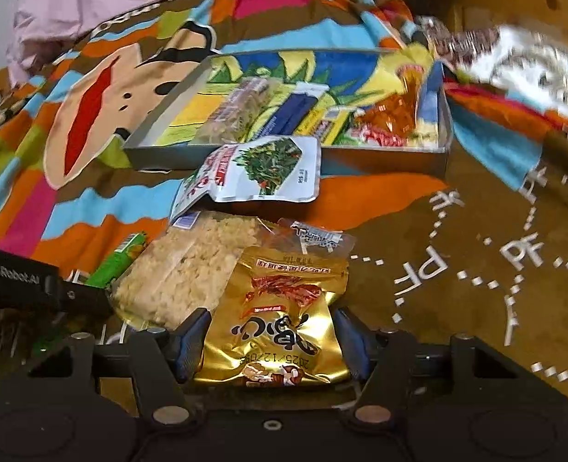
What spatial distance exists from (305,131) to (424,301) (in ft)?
0.769

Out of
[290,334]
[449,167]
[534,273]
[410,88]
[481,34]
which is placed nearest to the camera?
[290,334]

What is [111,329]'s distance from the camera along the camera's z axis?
0.193 m

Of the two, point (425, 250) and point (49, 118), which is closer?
point (425, 250)

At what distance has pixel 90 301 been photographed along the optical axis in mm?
179

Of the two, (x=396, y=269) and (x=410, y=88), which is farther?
(x=410, y=88)

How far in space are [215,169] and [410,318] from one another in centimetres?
17.8

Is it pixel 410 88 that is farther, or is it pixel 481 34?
pixel 481 34

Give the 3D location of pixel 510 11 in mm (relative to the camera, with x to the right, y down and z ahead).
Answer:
(402, -384, 413)

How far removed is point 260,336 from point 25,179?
38.9 cm

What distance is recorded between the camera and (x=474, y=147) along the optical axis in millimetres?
300

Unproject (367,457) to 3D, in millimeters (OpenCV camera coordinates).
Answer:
(14, 36, 45)

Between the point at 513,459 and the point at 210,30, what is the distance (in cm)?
66.0

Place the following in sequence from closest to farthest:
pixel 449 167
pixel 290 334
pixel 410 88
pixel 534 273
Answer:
pixel 290 334
pixel 534 273
pixel 449 167
pixel 410 88

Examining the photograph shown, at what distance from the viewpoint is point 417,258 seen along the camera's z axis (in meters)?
0.194

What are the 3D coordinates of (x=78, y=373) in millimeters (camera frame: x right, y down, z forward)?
(-45, 32, 62)

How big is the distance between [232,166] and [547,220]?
0.242m

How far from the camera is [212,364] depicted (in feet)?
0.414

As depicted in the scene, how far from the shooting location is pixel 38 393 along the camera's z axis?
0.051 metres

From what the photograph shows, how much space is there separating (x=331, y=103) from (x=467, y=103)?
17.0 centimetres

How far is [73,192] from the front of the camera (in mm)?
340

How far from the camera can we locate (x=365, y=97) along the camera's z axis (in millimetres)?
405

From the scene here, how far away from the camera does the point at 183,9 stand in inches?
21.99
